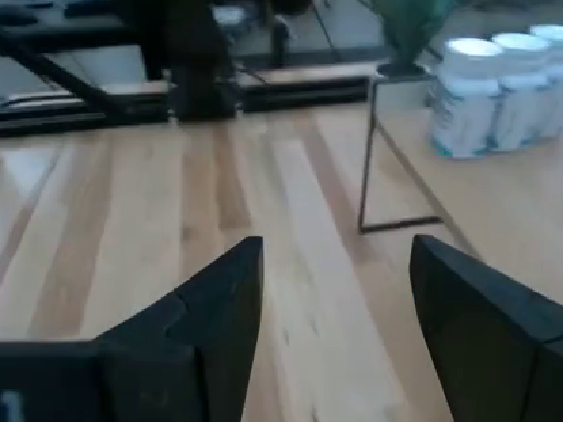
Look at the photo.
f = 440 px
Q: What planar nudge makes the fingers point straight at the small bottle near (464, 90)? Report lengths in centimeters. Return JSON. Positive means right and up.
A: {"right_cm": 11.3, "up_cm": 0.8}
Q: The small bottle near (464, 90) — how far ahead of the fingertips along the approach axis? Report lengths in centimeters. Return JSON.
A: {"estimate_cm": 23.0}
